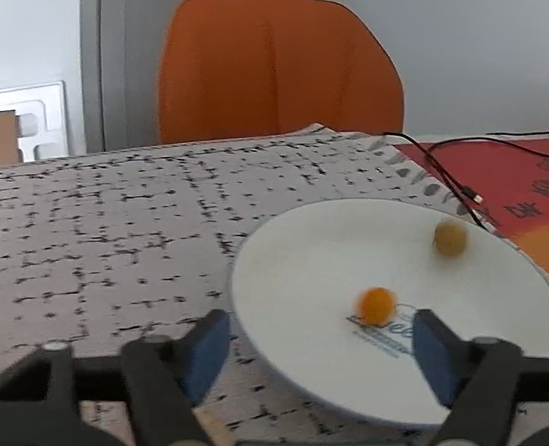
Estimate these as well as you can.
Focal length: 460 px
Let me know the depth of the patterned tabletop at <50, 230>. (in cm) 35.0
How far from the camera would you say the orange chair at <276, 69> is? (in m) 0.809
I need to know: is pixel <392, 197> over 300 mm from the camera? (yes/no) yes
